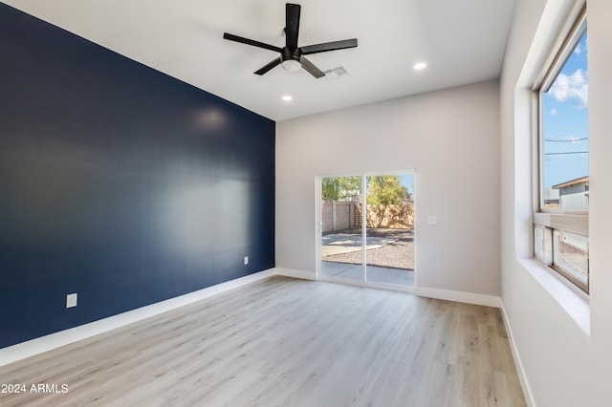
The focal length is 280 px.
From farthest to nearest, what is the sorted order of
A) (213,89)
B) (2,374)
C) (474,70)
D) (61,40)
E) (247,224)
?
(247,224), (213,89), (474,70), (61,40), (2,374)

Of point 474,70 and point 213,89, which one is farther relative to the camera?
point 213,89

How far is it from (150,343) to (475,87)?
17.1ft

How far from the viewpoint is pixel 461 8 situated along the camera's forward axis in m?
2.52

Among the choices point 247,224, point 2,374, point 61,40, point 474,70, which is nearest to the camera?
point 2,374

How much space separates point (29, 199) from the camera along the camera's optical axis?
8.58 ft

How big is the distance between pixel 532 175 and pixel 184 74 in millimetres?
4136

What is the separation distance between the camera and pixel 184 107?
159 inches

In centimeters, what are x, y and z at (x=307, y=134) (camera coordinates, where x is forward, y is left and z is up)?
(549, -3, 136)

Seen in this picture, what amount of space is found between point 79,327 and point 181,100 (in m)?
3.03

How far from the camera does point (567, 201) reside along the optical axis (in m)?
1.66

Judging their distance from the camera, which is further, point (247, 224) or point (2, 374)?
point (247, 224)

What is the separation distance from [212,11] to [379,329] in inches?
145

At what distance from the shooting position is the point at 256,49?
3193mm

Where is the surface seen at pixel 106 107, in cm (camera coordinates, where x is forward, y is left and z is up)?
(319, 228, 110)

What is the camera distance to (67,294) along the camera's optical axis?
2824 mm

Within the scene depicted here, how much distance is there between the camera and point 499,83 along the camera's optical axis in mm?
3789

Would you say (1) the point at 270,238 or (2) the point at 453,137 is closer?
(2) the point at 453,137

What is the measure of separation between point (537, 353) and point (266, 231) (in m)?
4.46

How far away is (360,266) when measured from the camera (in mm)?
5129

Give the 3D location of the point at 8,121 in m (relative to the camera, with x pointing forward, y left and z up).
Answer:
(2.52, 2.69, 0.74)

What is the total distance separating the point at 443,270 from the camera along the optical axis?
165 inches

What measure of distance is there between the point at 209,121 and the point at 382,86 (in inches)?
107
